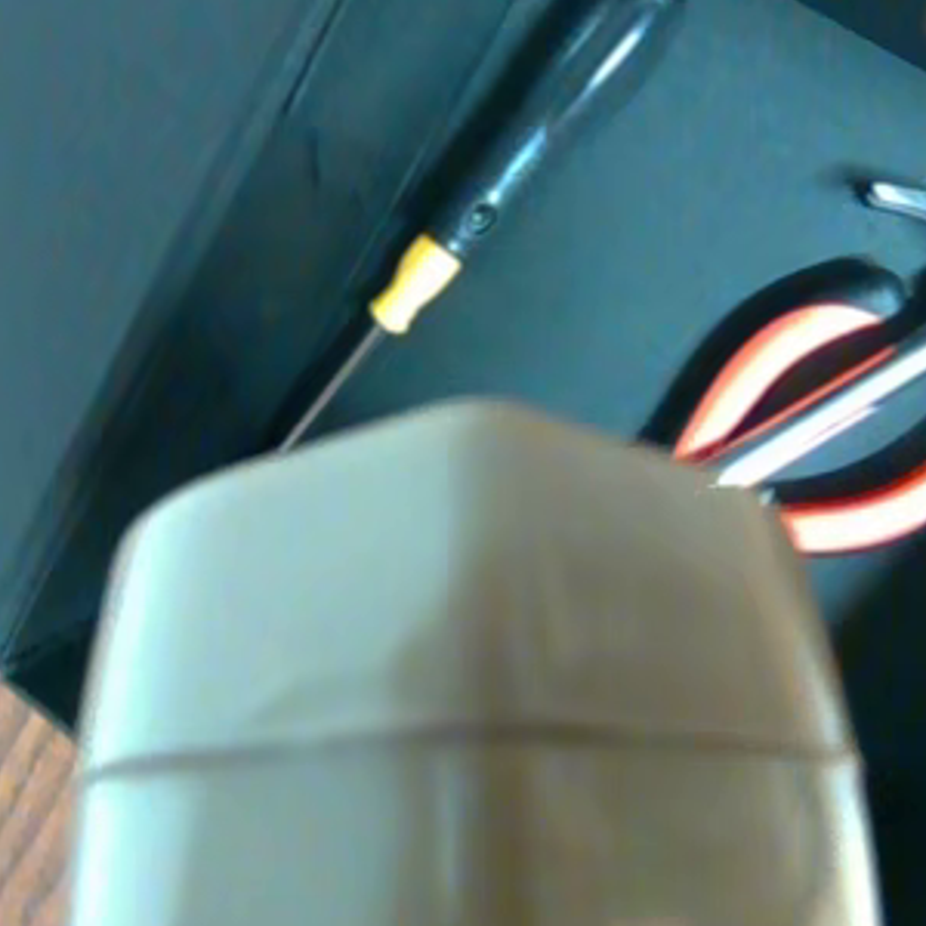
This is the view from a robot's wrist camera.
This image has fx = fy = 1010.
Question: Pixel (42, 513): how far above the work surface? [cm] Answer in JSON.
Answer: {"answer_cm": 8.2}

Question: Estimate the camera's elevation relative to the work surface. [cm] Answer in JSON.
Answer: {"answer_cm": 23.9}

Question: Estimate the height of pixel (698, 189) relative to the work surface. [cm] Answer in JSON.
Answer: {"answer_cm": 0.0}

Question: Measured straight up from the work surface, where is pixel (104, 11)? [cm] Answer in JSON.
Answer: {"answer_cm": 5.4}

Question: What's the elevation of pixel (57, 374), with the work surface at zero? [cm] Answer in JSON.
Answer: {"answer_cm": 7.5}

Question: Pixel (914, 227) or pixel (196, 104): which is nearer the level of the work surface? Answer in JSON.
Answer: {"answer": "pixel (914, 227)"}

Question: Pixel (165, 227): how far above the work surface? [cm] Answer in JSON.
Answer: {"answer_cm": 7.9}

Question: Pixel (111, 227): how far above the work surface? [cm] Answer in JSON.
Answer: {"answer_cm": 7.3}

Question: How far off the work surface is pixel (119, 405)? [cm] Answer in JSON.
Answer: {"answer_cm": 8.0}

